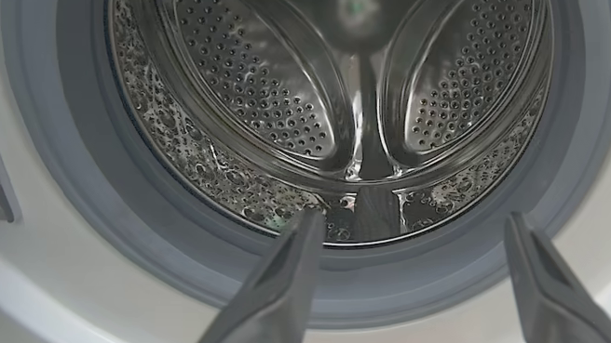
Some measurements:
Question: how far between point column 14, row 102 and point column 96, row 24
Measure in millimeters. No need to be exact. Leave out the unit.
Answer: 65

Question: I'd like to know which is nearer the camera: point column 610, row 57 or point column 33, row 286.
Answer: point column 610, row 57

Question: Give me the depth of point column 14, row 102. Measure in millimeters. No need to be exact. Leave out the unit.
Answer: 287

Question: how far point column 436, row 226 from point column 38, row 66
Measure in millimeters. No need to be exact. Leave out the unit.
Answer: 251

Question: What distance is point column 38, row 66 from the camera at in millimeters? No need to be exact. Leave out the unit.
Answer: 275

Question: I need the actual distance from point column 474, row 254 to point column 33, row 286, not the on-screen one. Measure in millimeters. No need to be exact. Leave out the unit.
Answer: 297

